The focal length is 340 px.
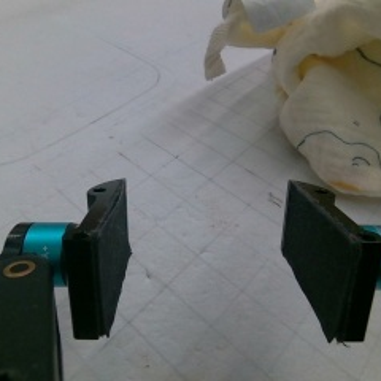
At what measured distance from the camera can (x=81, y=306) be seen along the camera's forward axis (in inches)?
2.76

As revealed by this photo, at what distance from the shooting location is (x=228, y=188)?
0.176 metres

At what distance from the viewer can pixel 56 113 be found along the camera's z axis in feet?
0.675

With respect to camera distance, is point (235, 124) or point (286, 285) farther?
point (235, 124)

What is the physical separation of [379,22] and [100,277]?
6.81 inches

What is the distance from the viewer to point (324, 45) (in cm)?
18.0

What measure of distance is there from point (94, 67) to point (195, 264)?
174 mm

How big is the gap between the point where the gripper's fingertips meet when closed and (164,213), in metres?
0.051

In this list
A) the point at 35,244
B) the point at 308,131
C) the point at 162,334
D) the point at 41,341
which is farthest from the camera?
the point at 308,131

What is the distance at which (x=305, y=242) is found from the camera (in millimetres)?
90

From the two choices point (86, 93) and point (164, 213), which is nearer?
point (164, 213)

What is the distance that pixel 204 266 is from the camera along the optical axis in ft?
0.472

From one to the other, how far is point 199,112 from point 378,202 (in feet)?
0.372

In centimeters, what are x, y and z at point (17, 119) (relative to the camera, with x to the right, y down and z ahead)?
(-10.3, -4.2, 19.9)

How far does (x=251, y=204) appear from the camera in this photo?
0.557 ft

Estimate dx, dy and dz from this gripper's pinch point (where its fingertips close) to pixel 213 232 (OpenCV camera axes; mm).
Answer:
(6, 13, 43)

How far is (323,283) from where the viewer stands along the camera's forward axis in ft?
0.266

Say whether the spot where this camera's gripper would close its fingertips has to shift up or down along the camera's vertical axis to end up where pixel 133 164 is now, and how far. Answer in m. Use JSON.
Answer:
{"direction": "up", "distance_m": 0.020}

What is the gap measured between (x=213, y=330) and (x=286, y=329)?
0.090 ft

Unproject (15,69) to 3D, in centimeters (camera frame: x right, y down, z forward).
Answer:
(-12.5, -8.7, 23.7)

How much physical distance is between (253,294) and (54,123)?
0.147 meters

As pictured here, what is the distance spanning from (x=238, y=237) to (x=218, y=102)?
0.355ft

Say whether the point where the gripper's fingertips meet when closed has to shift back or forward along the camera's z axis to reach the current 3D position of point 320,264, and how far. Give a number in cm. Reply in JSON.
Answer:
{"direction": "back", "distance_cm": 3.0}

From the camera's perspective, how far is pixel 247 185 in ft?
0.586

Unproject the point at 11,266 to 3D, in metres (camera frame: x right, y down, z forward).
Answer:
(-0.035, 0.015, 0.065)

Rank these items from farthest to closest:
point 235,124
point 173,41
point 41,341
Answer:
1. point 173,41
2. point 235,124
3. point 41,341

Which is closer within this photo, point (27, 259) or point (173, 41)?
point (27, 259)
